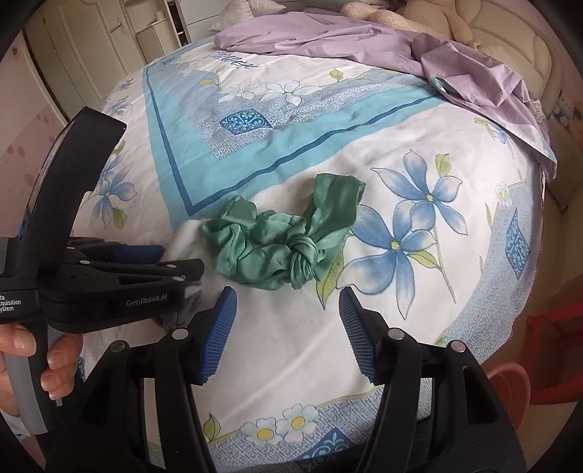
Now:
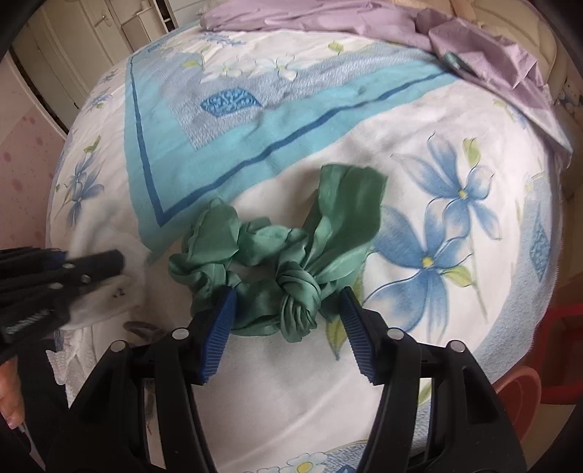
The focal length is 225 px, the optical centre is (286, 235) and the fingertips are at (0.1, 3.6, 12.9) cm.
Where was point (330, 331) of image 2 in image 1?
[319, 287]
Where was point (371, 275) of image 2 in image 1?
[349, 250]
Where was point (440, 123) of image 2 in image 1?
[418, 141]
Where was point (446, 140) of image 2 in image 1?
[420, 155]
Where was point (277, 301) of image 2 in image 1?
[288, 259]
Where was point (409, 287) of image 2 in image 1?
[378, 261]
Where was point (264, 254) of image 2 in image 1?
[275, 231]
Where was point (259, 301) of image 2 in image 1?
[275, 259]
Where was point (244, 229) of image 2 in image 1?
[259, 216]
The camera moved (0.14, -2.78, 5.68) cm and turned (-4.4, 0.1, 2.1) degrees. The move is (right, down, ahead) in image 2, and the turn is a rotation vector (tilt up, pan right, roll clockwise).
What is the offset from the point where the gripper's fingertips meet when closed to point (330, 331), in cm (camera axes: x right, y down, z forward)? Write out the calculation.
Same point in image 1: (319, 287)
Lens distortion: too large to triangulate
Estimated depth: about 11.9 cm
Right of the camera: about 2.5 cm
Down from the camera: about 5.5 cm
Offset = (right, down, depth) - fingertips = (2.5, 5.5, 11.9) - (0.1, 3.6, 12.9) = (2.4, 1.9, -1.0) cm
Between the fingers? maybe
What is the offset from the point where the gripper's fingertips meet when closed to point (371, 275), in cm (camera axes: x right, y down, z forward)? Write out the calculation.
Same point in image 1: (349, 250)
Lens distortion: small
Corrected for the turn = (349, 250) rotated by (4.4, -0.1, -2.1) degrees = (349, 230)
Disparity in y = 230 - 275 = -45 px
Pixels from centre = 230 - 235 = -5 px
Depth = (focal length * move down - pixels from centre * move ahead) / disparity = (225 * (-2.78) - (-5) * 5.68) / (-45) = (-625.5 - (-28.4)) / (-45) = -597.1 / (-45) = 13.3 cm
Right of the camera: about 5.3 cm
Down from the camera: about 2.5 cm
Offset = (right, down, depth) - fingertips = (5.3, 2.5, 13.3) - (0.1, 3.6, 12.9) = (5.2, -1.1, 0.4) cm
Between the fingers? no
